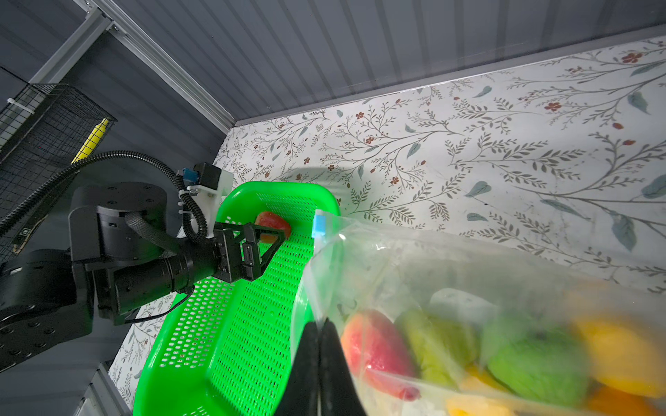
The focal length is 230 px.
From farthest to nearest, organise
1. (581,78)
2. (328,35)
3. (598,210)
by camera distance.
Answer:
(328,35) → (581,78) → (598,210)

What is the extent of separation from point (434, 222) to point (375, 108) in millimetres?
266

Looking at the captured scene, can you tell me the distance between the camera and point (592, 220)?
0.248 meters

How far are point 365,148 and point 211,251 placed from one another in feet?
1.034

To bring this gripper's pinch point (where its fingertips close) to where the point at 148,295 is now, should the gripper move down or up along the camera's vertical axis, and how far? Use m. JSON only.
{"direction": "down", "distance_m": 0.042}

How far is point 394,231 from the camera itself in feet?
1.066

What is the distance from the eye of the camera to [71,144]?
489 millimetres

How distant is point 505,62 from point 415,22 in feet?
0.525

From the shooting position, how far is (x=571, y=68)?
323mm

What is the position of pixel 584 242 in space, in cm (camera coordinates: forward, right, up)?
(24.4, 27.5, -3.9)

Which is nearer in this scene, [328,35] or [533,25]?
[533,25]

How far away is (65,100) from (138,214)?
471 mm

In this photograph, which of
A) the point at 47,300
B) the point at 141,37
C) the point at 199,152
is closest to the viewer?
the point at 47,300

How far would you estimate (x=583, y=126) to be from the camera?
287 millimetres

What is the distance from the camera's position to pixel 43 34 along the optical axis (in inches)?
19.85

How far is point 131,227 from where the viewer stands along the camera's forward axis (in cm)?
21.1

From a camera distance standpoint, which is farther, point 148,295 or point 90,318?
point 148,295

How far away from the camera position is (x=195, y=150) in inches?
30.09

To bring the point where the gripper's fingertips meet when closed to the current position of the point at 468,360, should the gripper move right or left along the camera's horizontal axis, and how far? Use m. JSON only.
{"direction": "right", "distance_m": 0.142}

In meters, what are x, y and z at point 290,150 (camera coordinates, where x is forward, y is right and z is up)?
(0.573, -0.075, 0.118)

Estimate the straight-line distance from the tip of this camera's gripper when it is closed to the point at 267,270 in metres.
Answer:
0.368

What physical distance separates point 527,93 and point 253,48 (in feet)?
1.764

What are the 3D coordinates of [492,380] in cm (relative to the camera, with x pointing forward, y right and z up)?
(20.9, 15.3, -14.9)

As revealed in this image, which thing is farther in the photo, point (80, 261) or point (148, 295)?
point (148, 295)

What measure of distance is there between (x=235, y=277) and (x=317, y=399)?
0.271 meters

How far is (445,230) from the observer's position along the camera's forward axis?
12.50 inches

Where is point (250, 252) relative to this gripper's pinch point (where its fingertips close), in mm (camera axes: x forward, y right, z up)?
(209, -90, -10)
